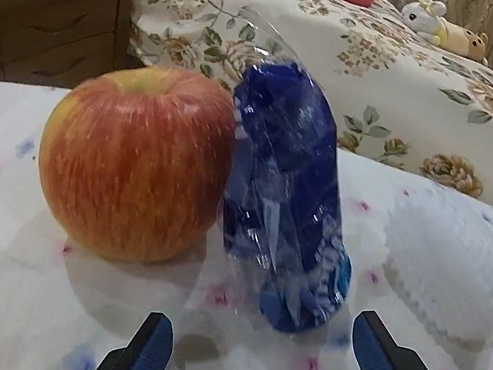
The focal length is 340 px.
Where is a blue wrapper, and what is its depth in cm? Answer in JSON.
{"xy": [283, 222], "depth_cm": 10.7}
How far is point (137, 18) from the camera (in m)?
0.93
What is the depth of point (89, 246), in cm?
12.7
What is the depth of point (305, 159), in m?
0.10
